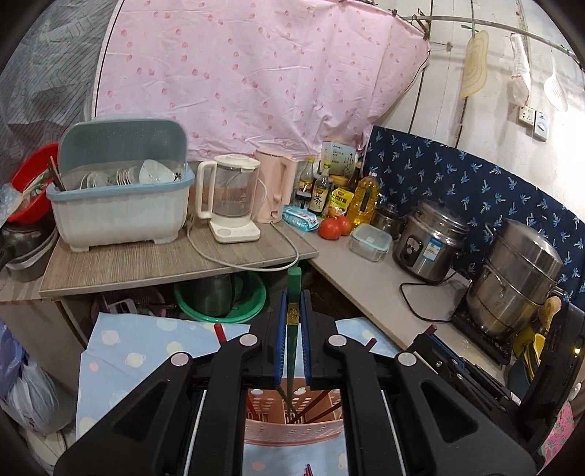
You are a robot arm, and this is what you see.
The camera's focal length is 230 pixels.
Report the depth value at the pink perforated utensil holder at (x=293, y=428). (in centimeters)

18.8 cm

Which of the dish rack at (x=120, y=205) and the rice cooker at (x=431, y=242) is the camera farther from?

the rice cooker

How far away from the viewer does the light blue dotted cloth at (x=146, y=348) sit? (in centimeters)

32.5 cm

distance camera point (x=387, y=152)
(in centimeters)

105.7 cm

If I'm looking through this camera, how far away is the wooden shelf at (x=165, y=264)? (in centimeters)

46.8 cm

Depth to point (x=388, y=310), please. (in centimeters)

55.8 cm

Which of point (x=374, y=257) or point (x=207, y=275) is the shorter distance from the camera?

point (x=207, y=275)

